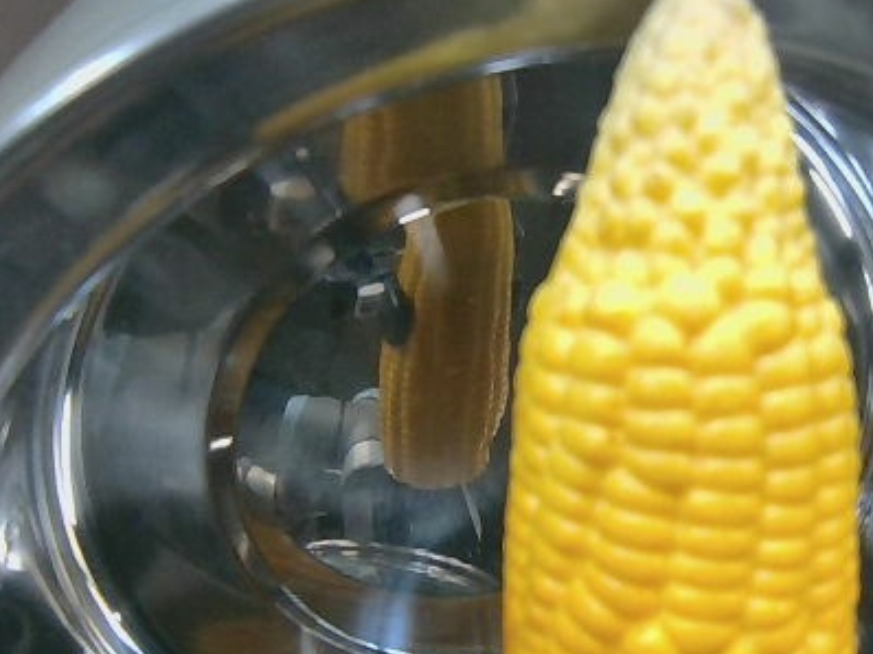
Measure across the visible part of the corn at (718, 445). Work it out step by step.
Physical span ≈ 3.9 cm
Edge pixels: (514, 445), (856, 445)
Span in pixels = 856 − 514 = 342 px
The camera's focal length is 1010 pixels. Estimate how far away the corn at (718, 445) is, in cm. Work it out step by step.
Depth = focal length × physical span / span in pixels = 1010 × 3.9 / 342 = 11.5 cm
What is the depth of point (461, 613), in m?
0.268
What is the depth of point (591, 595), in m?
0.116
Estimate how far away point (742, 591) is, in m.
0.112
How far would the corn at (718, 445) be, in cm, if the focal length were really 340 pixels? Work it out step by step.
Depth = focal length × physical span / span in pixels = 340 × 3.9 / 342 = 3.9 cm
